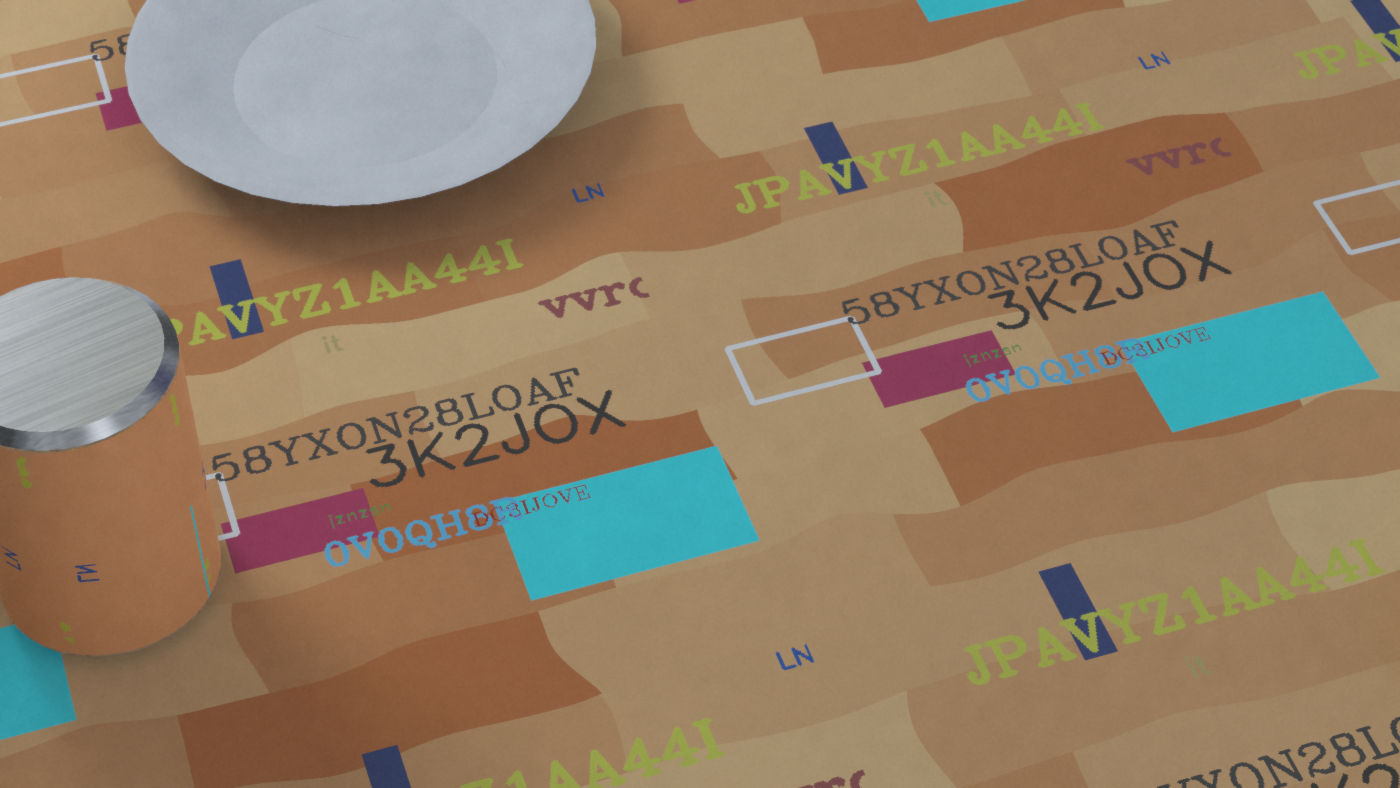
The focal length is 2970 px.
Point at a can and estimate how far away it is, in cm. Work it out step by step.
Pixel: (99, 471)
Edges: (110, 281), (110, 655)
Apparent span = 655 - 281 = 374 px
True span ≈ 12.5 cm
Distance = focal length × true span / apparent span = 2970 × 12.5 / 374 = 99.3 cm
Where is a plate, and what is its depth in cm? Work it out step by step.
Pixel: (355, 90)
Edges: (133, 103), (574, 103)
Apparent span = 574 - 133 = 441 px
True span ≈ 16.8 cm
Distance = focal length × true span / apparent span = 2970 × 16.8 / 441 = 113.1 cm
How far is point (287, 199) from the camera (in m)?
1.10
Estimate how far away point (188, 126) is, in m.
1.13
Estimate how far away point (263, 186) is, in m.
1.10
